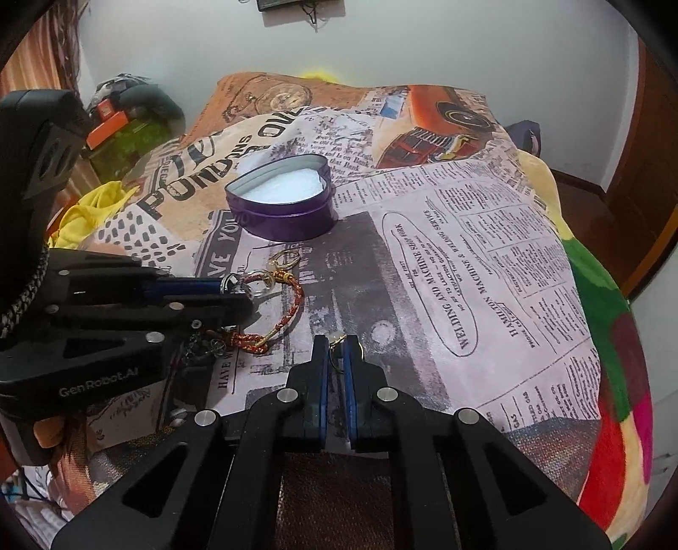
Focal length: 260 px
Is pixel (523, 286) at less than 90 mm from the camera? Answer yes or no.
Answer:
No
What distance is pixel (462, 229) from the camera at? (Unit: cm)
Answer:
Around 18.3 cm
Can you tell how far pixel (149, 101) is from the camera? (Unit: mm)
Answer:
Around 1001 mm
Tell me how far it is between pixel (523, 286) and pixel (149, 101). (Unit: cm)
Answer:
Around 183.1 cm
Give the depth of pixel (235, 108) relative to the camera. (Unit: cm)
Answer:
Around 49.6 cm
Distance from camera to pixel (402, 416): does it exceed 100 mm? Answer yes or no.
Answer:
No
